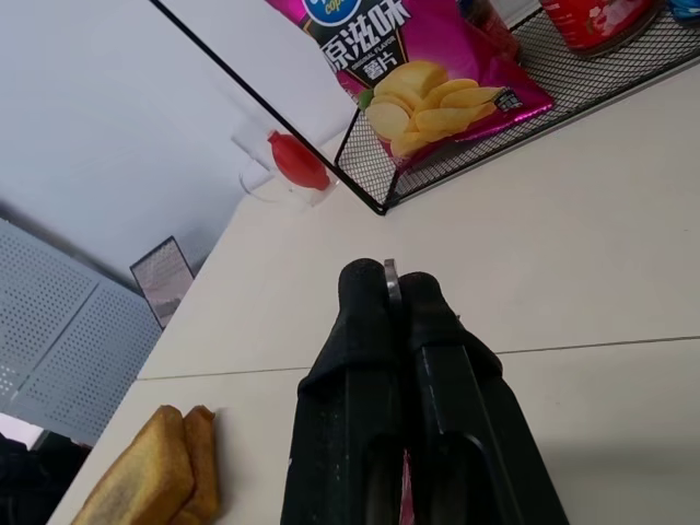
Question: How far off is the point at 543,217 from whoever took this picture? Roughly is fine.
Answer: 10 inches.

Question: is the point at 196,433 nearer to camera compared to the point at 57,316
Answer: Yes.

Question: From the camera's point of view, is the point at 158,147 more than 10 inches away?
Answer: Yes.

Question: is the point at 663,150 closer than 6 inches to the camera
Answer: No.

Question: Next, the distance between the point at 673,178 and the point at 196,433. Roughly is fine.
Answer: 14 inches.

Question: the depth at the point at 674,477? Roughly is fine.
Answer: 5 inches.

